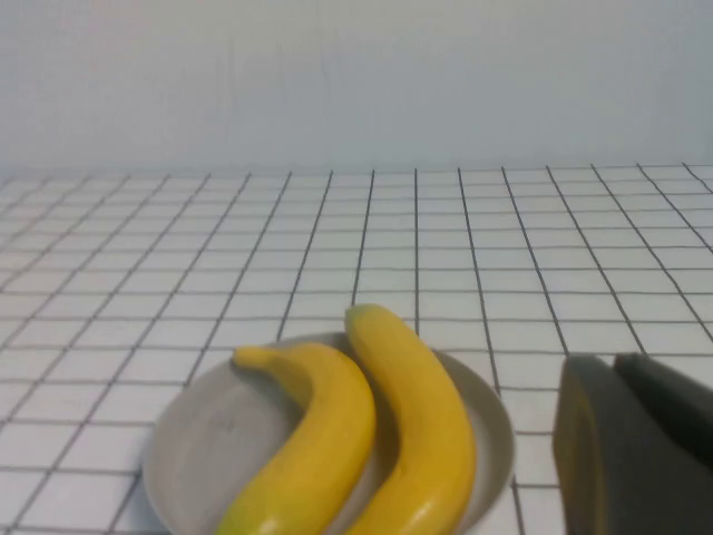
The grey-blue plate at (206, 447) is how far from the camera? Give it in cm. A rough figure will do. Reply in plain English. The depth of the grey-blue plate at (206, 447) is 36 centimetres.
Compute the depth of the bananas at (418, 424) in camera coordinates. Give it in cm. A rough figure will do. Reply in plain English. The bananas at (418, 424) lies at roughly 32 centimetres from the camera.
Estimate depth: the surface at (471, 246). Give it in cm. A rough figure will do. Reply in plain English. From where the picture was taken, the surface at (471, 246) is about 58 centimetres away.
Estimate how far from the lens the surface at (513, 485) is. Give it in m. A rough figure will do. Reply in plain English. The range from the camera to the surface at (513, 485) is 0.34 metres.
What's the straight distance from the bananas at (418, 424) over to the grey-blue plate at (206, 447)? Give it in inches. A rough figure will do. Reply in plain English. The 3D distance between the bananas at (418, 424) and the grey-blue plate at (206, 447) comes to 5 inches.
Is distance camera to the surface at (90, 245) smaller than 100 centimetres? yes
